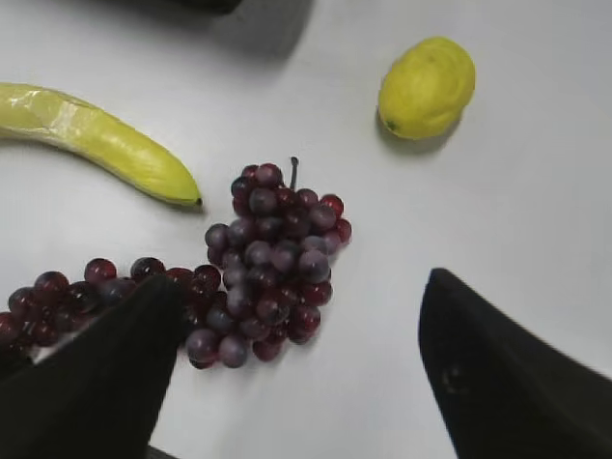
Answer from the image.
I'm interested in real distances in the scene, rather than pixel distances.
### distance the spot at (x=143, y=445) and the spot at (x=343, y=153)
Between the spot at (x=143, y=445) and the spot at (x=343, y=153), the distance is 27.5 centimeters.

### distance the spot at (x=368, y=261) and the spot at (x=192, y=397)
Between the spot at (x=368, y=261) and the spot at (x=192, y=397), the distance is 14.7 centimeters.

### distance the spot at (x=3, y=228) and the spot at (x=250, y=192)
Between the spot at (x=3, y=228) and the spot at (x=250, y=192), the distance is 15.8 centimeters.

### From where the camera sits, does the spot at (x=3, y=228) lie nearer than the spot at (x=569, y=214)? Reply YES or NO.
YES

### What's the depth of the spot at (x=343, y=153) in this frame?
Along the camera's viewing axis, the spot at (x=343, y=153) is 34.9 centimeters out.

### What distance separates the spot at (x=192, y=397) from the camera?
The depth of the spot at (x=192, y=397) is 30.7 centimeters.

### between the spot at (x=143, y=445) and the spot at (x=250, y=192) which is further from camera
Out of the spot at (x=143, y=445) and the spot at (x=250, y=192), the one further from the camera is the spot at (x=250, y=192).

